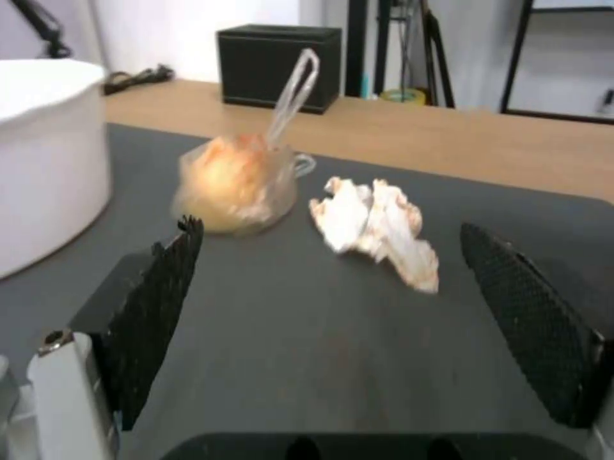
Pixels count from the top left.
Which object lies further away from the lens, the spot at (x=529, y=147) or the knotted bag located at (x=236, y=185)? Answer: the spot at (x=529, y=147)
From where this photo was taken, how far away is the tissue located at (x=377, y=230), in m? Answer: 0.244 metres
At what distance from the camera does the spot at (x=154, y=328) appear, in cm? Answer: 8.8 centimetres
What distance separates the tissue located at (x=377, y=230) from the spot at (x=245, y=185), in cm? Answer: 10.9 centimetres
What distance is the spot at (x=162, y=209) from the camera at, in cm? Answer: 29.1 centimetres
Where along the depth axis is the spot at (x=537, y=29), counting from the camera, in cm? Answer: 217.5 centimetres
